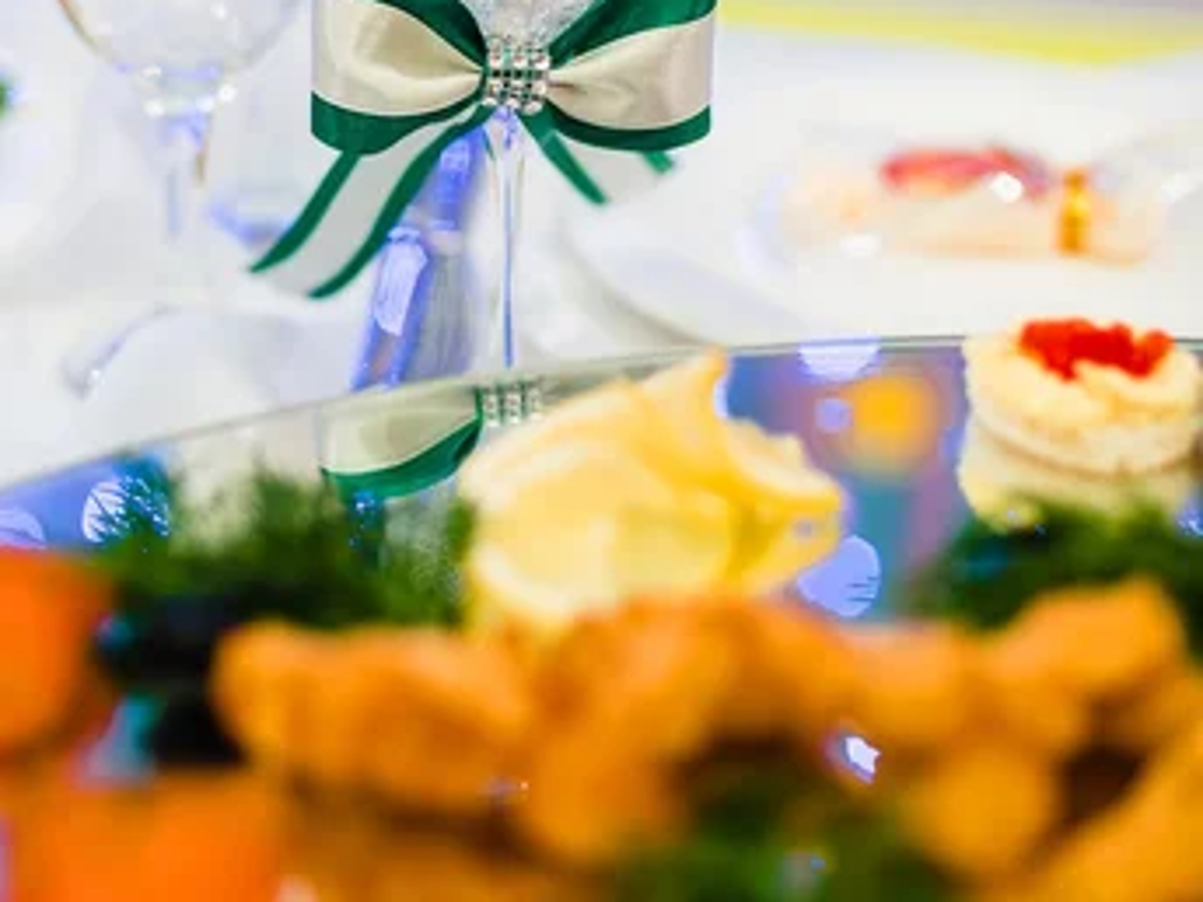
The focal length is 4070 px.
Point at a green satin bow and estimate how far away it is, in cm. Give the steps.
Location: (466, 78)
Edge pixels: (316, 134), (711, 29)
Size in the image = sqrt((711 - 316)**2 + (134 - 29)**2) = 409 px
Actual size ~ 10.1 cm
Depth = focal length * actual size / size in the image = 4070 * 10.1 / 409 = 100.5 cm
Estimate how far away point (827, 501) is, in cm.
88.7
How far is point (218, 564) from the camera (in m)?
0.82
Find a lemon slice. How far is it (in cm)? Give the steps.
Location: (592, 540)
Edge pixels: (470, 557), (729, 519)
Size in the image = sqrt((729 - 470)**2 + (557 - 519)**2) = 262 px
Actual size ~ 5.5 cm
Depth = focal length * actual size / size in the image = 4070 * 5.5 / 262 = 85.4 cm
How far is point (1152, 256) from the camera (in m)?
1.14
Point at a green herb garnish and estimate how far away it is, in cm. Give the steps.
Location: (288, 554)
Edge pixels: (103, 540), (459, 571)
Size in the image = sqrt((459 - 103)**2 + (571 - 540)**2) = 357 px
Actual size ~ 7.3 cm
Depth = focal length * actual size / size in the image = 4070 * 7.3 / 357 = 83.2 cm
